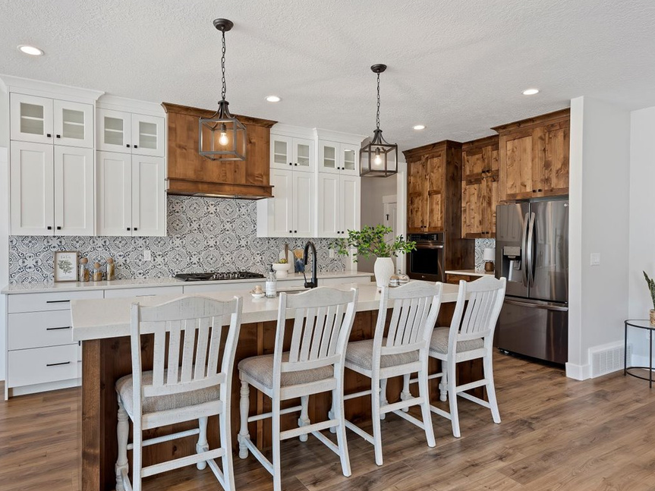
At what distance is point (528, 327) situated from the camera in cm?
463

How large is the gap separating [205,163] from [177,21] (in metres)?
1.94

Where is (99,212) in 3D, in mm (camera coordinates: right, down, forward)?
(-2153, -307, 3999)

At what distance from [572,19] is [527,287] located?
2.78 metres

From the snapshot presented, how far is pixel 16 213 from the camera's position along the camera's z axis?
3.59m

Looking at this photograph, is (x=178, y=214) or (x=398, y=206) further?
(x=398, y=206)

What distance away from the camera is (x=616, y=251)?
176 inches

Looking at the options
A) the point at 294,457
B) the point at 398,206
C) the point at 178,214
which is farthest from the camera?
the point at 398,206

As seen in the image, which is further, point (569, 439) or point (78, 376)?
point (78, 376)

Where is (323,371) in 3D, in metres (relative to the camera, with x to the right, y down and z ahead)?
(-0.02, 0.68, 2.33)

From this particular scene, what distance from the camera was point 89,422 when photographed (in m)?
1.96

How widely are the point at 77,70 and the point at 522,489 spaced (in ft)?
13.4

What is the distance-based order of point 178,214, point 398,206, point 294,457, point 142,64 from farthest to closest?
point 398,206 → point 178,214 → point 142,64 → point 294,457

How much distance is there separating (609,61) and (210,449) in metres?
3.82

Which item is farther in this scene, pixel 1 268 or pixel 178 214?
pixel 178 214

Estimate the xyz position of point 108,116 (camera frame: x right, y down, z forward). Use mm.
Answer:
(-2068, -1219, 4015)

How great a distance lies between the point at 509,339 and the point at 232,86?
154 inches

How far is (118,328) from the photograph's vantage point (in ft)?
6.45

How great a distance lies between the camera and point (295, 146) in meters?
5.12

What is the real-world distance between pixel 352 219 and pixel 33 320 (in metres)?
3.58

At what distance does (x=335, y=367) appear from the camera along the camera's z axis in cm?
233

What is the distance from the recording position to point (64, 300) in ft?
11.8

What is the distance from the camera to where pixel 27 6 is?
2.40m
